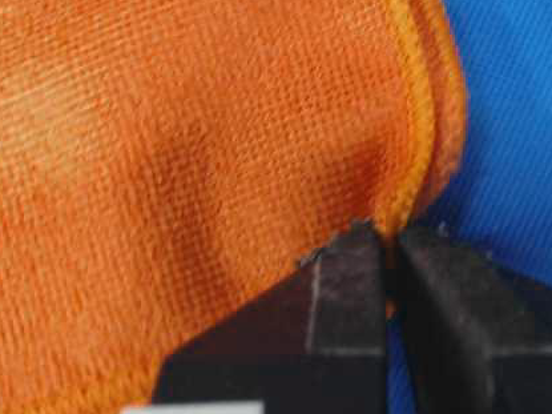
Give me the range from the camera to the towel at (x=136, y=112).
approx. 6.6 inches
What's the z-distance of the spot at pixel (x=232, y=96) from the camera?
approx. 6.6 inches
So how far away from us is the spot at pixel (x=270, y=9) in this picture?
approx. 6.7 inches
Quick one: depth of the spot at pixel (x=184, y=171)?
approx. 6.5 inches
